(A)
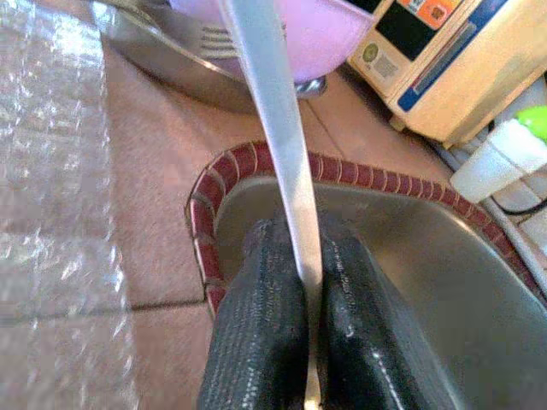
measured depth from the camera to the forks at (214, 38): 17.3 centimeters
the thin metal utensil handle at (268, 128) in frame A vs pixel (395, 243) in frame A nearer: the thin metal utensil handle at (268, 128) in frame A
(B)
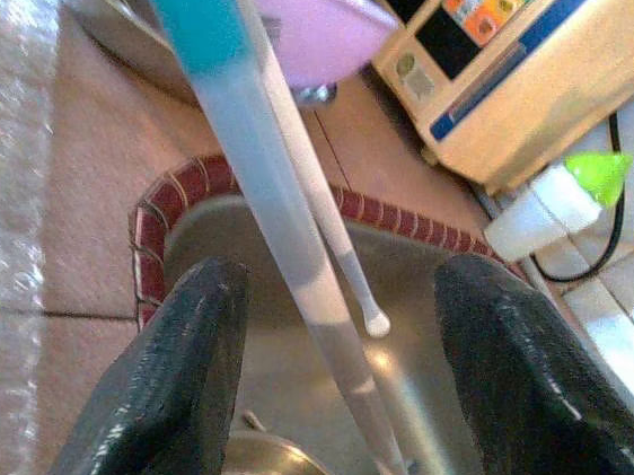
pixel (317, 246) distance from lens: 7.6 centimeters
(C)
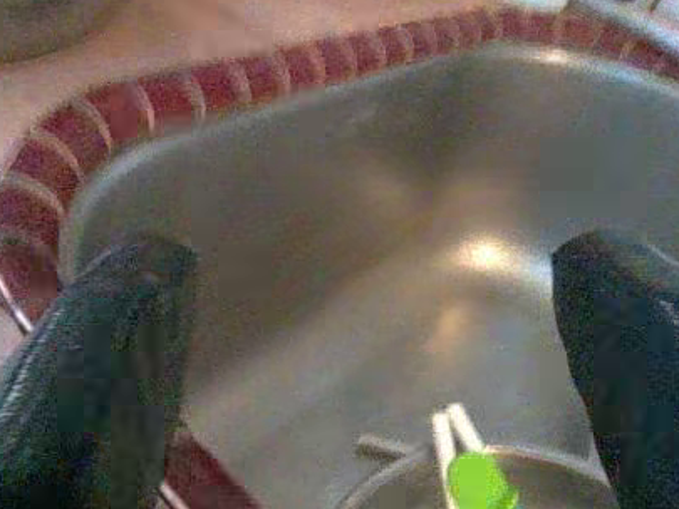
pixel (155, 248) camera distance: 9.4 centimeters
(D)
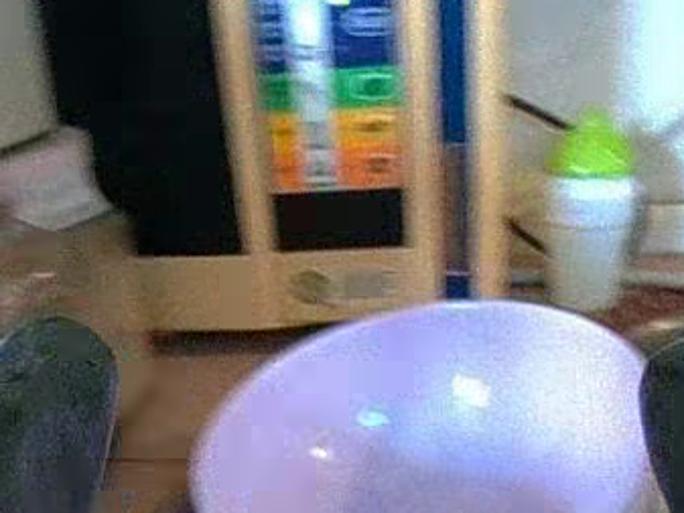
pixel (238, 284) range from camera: 43.0 centimeters
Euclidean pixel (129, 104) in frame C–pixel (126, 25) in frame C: 5.3 centimeters
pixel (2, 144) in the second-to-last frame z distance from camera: 15.9 centimeters
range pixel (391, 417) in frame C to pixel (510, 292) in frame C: 10.9 centimeters
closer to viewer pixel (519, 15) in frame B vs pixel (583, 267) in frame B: pixel (519, 15) in frame B
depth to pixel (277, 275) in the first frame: 6.5 centimeters
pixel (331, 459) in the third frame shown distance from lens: 28.2 centimeters
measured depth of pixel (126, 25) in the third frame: 23.1 centimeters
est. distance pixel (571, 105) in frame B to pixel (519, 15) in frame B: 8.3 centimeters
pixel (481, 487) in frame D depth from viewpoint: 28.7 centimeters
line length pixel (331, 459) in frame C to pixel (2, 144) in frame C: 18.2 centimeters
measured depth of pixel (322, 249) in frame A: 7.0 centimeters
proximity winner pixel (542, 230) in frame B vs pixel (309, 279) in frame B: pixel (309, 279) in frame B
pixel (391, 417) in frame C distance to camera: 30.5 centimeters
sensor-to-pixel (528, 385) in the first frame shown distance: 29.2 centimeters
